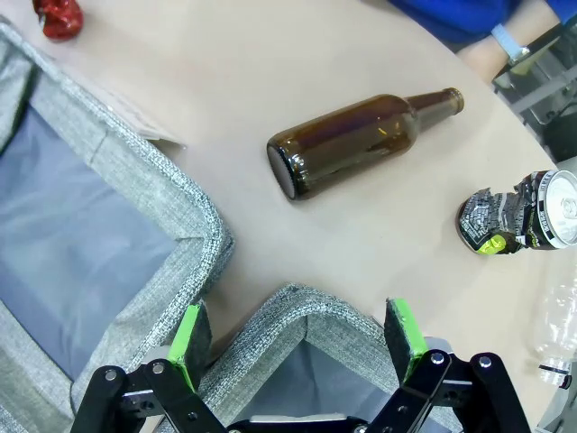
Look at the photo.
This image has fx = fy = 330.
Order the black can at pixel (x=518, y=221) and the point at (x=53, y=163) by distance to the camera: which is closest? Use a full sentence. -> Weighing the black can at pixel (x=518, y=221) against the point at (x=53, y=163) for camera distance, the nearer is the black can at pixel (x=518, y=221).
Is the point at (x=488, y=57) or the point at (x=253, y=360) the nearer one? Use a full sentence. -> Depth-wise, of the point at (x=488, y=57) and the point at (x=253, y=360), the nearer is the point at (x=253, y=360).
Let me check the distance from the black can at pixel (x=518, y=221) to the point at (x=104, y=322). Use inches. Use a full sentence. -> The Euclidean distance from the black can at pixel (x=518, y=221) to the point at (x=104, y=322) measures 12.9 inches.
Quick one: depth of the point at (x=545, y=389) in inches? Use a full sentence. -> Seen from the camera, the point at (x=545, y=389) lies at a depth of 11.1 inches.
